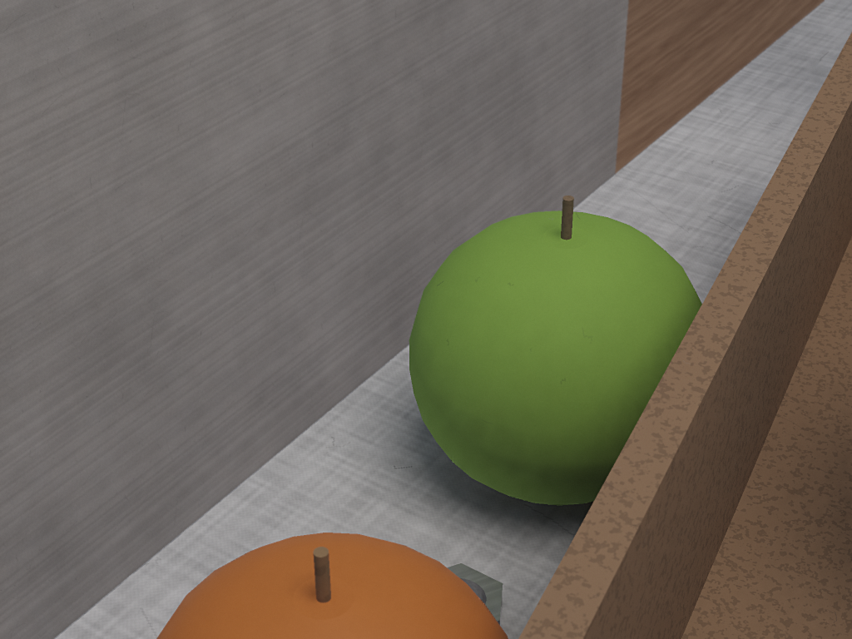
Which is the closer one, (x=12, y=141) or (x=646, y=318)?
(x=646, y=318)

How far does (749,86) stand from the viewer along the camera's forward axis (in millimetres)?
557

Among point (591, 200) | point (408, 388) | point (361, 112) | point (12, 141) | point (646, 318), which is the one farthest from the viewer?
point (361, 112)

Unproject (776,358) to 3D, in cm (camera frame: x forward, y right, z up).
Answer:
(35.4, 8.6, -0.9)

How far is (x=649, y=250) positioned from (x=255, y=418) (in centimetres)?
41.0

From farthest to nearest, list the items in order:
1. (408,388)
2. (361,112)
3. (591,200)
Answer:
(361,112)
(591,200)
(408,388)

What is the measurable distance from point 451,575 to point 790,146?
15.3 cm

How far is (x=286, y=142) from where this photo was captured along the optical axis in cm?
66.6

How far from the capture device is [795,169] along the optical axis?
34.2 cm

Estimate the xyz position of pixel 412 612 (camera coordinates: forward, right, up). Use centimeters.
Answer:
(24.0, -0.2, -4.8)

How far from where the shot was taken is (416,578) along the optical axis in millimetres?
248

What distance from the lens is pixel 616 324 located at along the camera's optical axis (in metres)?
0.32

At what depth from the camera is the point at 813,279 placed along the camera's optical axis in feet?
1.27

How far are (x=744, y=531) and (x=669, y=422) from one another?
9.3cm

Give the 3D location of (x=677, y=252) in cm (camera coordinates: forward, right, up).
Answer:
(45.5, 7.9, 2.1)

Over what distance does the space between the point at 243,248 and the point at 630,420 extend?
14.63 inches

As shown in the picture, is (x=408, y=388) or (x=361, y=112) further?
(x=361, y=112)

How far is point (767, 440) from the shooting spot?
37.2 cm

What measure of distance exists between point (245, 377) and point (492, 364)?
39.3cm

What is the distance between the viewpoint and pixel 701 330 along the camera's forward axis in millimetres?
286

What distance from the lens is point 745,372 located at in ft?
1.02

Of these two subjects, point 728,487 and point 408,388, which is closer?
point 728,487

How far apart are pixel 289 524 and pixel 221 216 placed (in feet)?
1.03
